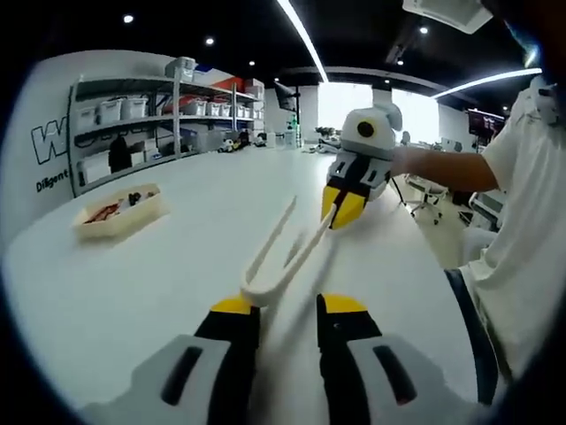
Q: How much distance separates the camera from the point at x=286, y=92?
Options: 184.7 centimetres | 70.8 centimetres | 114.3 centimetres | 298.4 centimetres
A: 184.7 centimetres
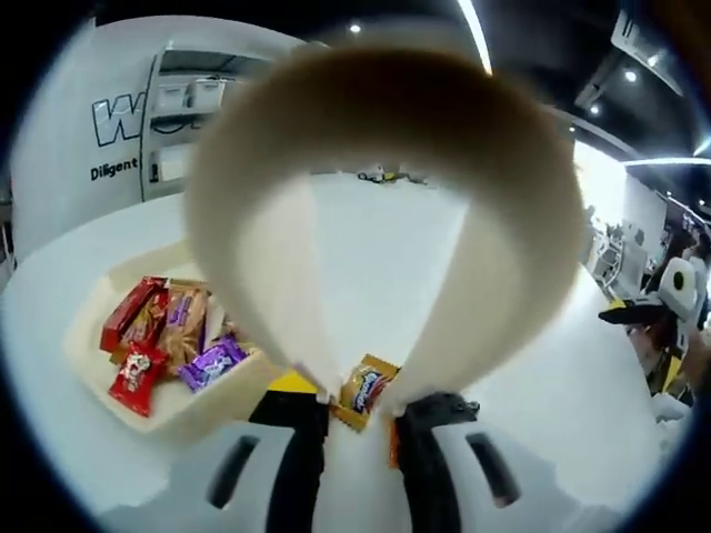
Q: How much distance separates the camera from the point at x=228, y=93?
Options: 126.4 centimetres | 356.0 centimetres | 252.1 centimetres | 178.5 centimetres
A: 126.4 centimetres
